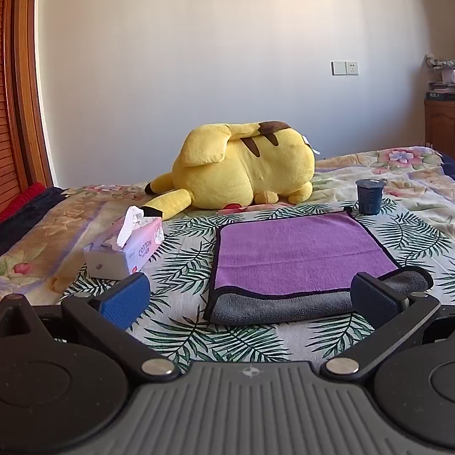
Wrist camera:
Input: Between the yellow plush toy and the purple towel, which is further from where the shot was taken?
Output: The yellow plush toy
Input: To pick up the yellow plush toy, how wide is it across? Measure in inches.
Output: 8in
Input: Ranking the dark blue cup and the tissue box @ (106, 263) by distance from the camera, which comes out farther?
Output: The dark blue cup
